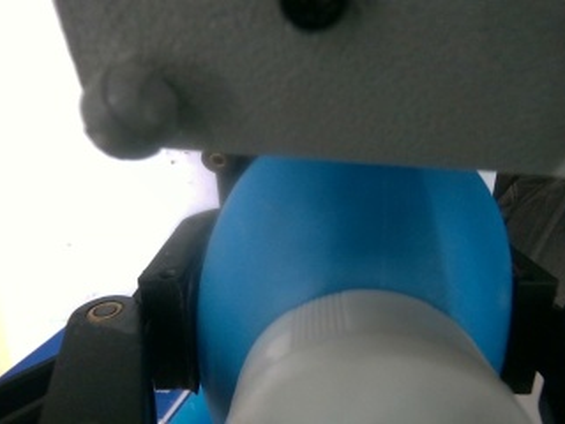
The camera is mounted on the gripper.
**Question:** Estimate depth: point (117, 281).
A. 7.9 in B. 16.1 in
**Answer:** B

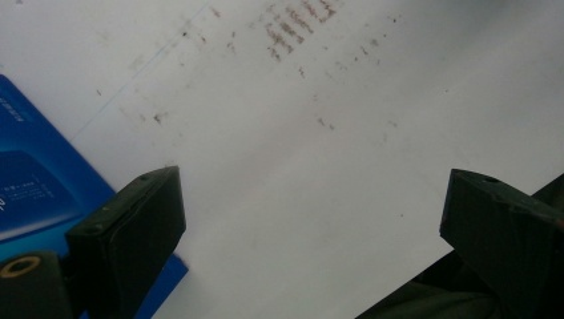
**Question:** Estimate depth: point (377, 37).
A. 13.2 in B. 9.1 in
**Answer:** B

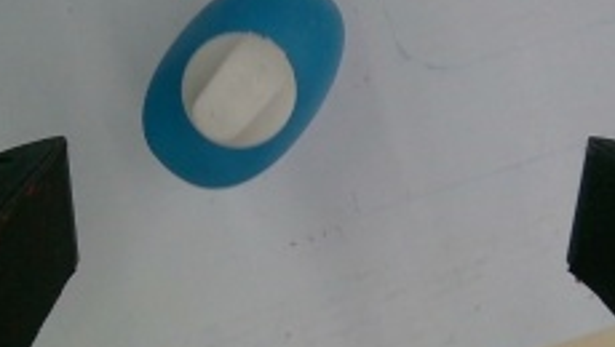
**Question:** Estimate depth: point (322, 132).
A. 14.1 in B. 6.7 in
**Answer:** A

